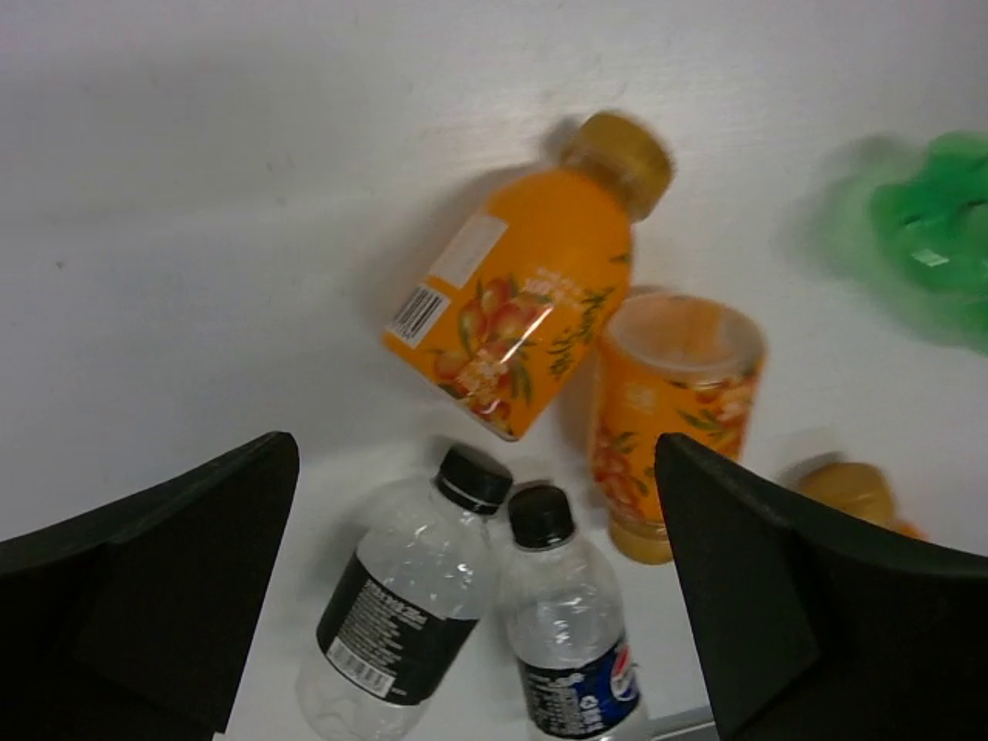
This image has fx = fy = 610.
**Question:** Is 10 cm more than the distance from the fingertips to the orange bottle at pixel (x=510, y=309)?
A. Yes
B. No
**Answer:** A

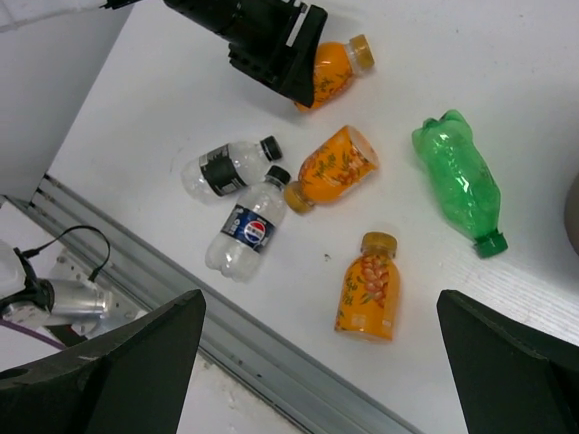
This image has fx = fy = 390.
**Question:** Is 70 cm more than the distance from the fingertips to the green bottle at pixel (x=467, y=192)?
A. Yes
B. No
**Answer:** A

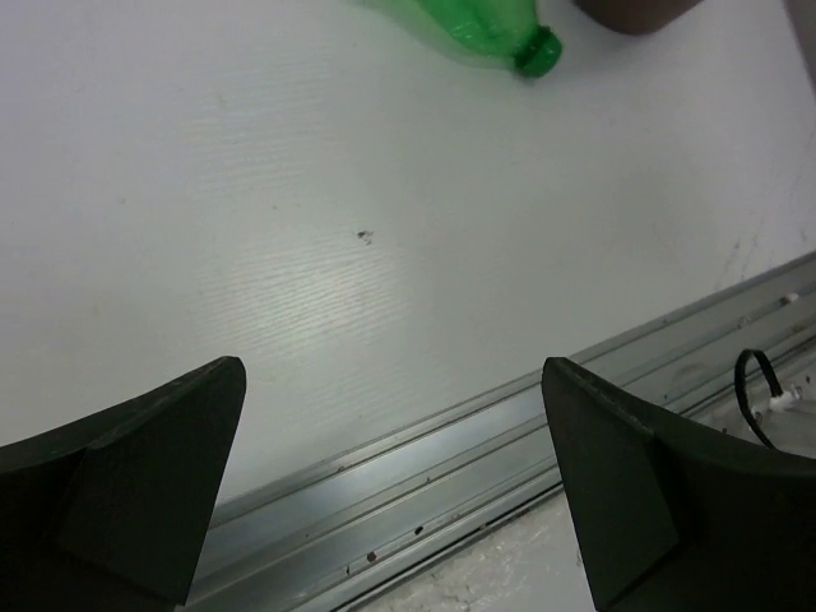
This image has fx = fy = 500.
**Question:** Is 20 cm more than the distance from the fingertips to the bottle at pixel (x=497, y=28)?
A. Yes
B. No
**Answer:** B

